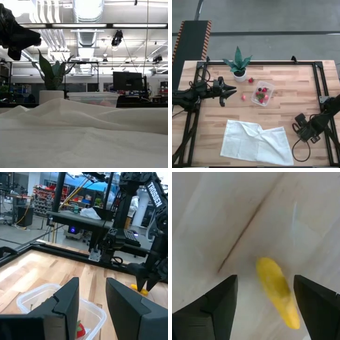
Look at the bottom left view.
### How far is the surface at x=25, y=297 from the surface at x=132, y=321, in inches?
Approximately 11.7 inches.

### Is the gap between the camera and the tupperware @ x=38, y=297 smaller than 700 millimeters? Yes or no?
Yes

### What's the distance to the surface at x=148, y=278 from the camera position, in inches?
Somewhere near 20.9 inches.

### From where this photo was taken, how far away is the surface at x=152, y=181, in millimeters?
The surface at x=152, y=181 sits about 506 millimeters away.

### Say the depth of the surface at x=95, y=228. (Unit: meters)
That's 0.764 meters.

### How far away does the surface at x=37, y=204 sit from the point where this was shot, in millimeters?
I'd estimate 3806 millimeters.

